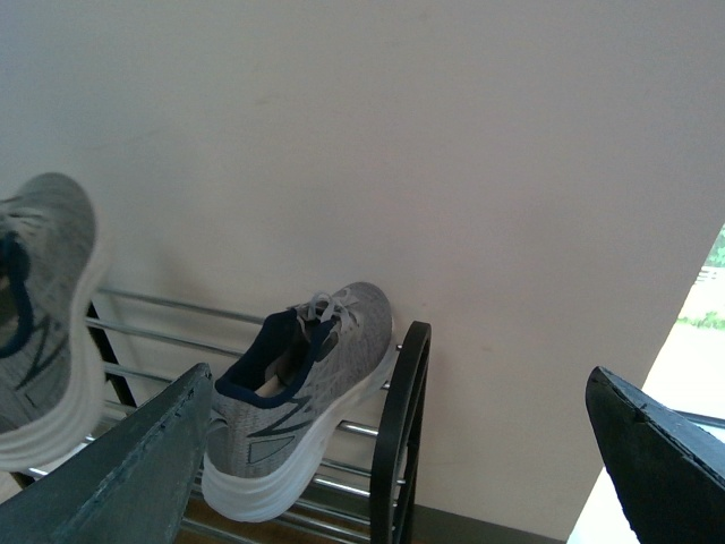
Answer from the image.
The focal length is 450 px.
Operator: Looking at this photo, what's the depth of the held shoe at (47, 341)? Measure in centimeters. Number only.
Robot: 32.2
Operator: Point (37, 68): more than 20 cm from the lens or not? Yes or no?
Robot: Yes.
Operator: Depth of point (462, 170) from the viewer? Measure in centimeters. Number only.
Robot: 43.4
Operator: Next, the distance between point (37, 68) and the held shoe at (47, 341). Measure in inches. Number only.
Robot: 13.7
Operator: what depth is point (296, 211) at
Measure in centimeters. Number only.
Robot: 50.2
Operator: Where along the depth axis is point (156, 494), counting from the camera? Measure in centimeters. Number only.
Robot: 7.9
